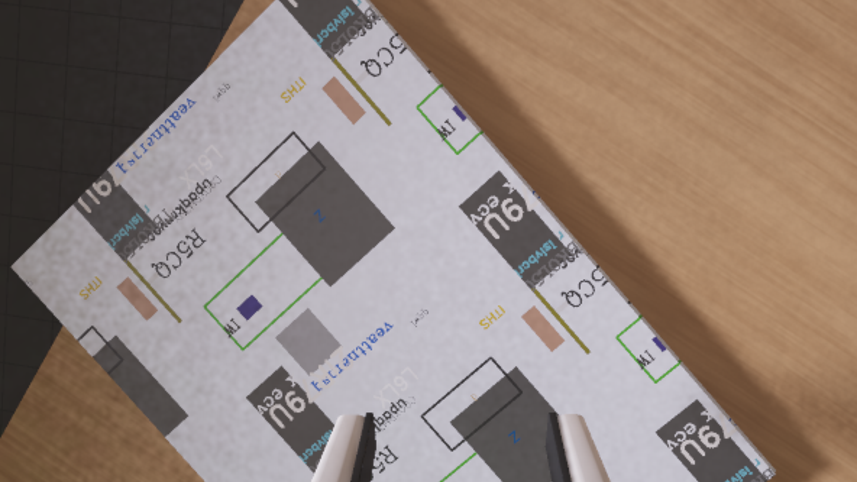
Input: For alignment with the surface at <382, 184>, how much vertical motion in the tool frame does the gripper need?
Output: Go 3.2 centimeters up.
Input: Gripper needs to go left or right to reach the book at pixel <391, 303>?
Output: Easy: left.
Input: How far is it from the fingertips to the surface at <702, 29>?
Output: Close to 13.5 centimeters.
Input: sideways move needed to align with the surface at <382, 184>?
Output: From here, 2.2 centimeters to the left.
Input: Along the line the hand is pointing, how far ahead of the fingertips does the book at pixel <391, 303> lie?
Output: Looks like 5.5 centimeters.
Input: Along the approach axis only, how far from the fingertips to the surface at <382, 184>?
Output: It's 6.8 centimeters.
